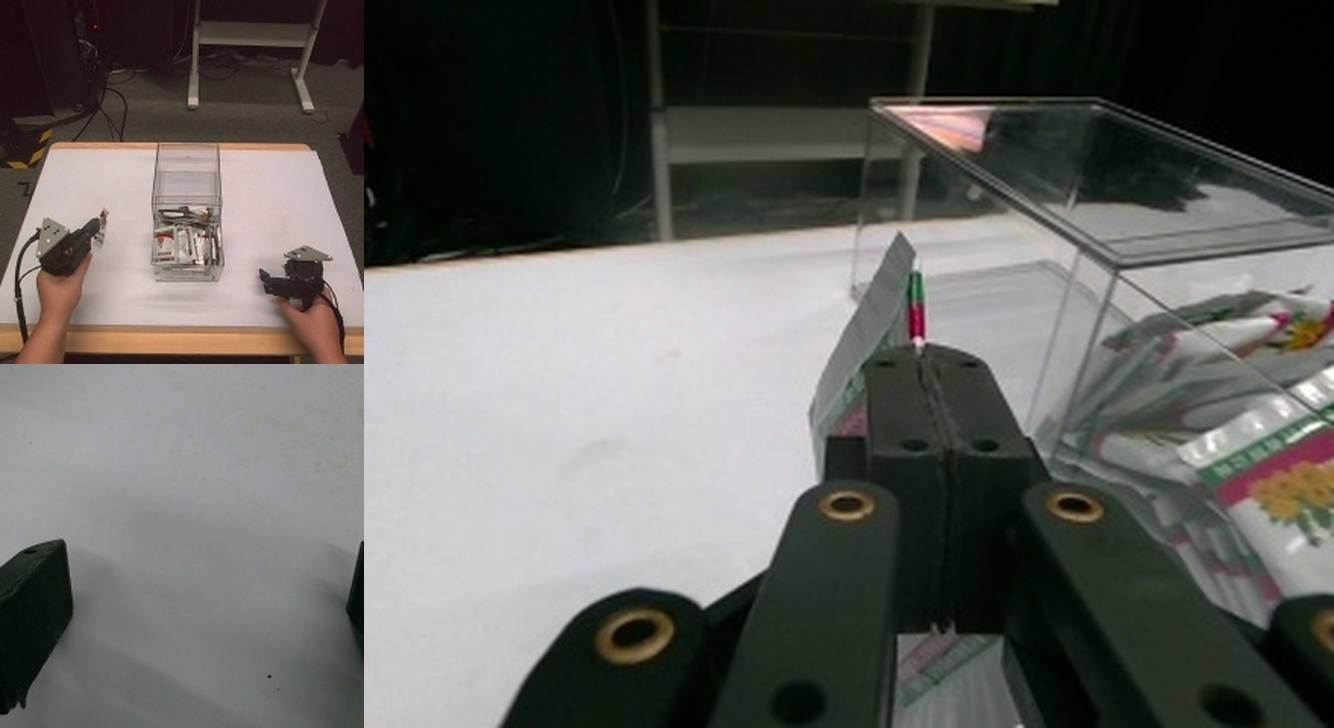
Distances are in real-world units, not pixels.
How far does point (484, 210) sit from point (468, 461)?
4.938 feet

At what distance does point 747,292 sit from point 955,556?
31.9cm

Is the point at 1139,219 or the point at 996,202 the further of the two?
the point at 1139,219

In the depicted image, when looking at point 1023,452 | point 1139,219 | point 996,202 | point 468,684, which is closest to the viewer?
point 1023,452

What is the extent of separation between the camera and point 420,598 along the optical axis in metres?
0.207

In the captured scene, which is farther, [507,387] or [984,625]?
[507,387]

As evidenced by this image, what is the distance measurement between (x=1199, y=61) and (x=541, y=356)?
1.473 meters

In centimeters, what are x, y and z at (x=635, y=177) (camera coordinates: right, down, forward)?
(-57.8, -50.5, 178.5)

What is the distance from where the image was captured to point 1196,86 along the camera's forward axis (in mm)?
1359

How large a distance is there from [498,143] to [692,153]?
0.448 metres

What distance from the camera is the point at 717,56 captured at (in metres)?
1.693

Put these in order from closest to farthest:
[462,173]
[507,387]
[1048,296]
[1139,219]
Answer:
[1048,296] → [507,387] → [1139,219] → [462,173]

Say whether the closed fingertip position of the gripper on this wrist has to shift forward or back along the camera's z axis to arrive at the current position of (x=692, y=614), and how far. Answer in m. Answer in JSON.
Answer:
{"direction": "back", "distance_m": 0.055}

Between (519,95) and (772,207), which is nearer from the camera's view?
(519,95)

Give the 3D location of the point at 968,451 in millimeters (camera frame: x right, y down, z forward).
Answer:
(15, 11, 80)

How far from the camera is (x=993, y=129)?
34.8 cm

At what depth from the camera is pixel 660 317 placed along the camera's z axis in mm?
353

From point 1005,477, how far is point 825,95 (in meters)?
1.908

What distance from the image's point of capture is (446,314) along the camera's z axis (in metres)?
0.339

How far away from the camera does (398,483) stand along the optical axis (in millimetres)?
244

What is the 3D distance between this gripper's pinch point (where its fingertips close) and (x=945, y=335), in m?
0.191

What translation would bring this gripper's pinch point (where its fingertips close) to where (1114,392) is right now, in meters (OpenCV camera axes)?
(0.077, 0.002, 0.104)

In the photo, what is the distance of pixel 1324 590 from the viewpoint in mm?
165

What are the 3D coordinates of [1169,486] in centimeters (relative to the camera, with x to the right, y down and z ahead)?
(10.1, 3.9, 20.7)

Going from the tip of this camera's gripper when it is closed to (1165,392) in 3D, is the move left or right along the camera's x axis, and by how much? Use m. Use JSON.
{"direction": "right", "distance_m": 0.087}

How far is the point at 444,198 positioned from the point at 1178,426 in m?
1.731

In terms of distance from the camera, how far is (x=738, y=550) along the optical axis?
234 millimetres
